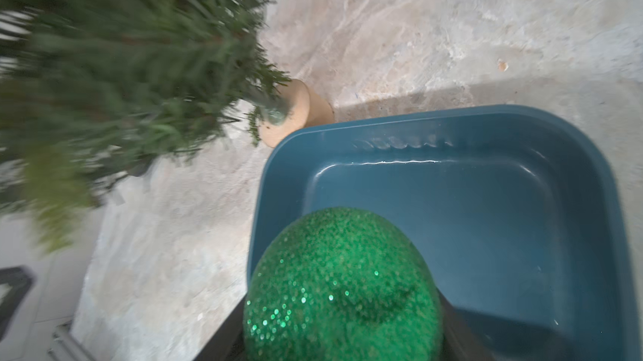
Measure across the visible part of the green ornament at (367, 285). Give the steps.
Real size ≈ 4.8 cm
Opposite edges: (250, 285), (435, 285)
Size in the image = 435 − 250 = 185 px
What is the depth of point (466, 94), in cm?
23.2
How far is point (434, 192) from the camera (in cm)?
22.6
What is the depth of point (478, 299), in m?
0.190
